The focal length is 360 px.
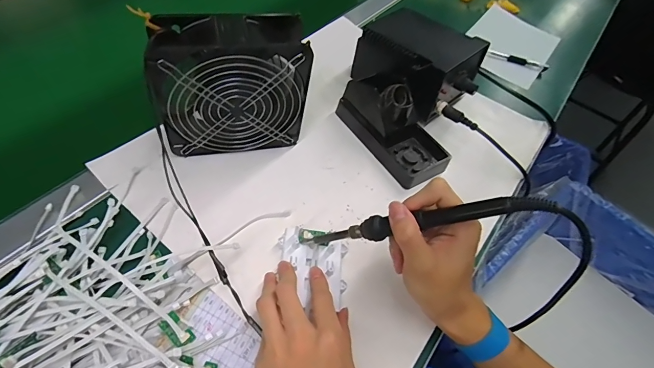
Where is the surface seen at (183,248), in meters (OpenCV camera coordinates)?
(-0.144, 0.064, 0.353)

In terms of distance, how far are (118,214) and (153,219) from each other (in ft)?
0.113

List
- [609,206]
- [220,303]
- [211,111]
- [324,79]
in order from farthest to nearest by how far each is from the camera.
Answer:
1. [609,206]
2. [324,79]
3. [211,111]
4. [220,303]

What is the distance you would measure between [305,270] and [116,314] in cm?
16.4

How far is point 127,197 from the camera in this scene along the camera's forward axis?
1.215ft

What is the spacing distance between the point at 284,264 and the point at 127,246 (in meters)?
0.154

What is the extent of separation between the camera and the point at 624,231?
2.234ft

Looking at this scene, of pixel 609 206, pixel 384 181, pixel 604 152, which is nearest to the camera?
pixel 384 181

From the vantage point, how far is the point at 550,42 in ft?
2.314

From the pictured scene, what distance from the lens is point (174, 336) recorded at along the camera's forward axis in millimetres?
294

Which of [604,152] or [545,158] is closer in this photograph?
[545,158]

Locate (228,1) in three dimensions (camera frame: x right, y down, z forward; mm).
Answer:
(-261, -481, 932)

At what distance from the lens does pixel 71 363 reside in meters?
0.269

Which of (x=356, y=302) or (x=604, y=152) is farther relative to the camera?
(x=604, y=152)

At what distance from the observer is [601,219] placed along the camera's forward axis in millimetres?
700

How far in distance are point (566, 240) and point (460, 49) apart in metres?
0.518

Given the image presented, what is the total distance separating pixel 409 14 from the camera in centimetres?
52.6

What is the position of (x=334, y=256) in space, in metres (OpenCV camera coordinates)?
(0.006, 0.073, 0.365)

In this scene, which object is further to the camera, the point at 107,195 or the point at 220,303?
the point at 107,195

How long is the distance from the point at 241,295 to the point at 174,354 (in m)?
0.072

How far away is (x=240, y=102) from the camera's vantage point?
1.207 feet

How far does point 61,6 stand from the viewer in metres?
0.853

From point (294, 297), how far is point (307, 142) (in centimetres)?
22.5
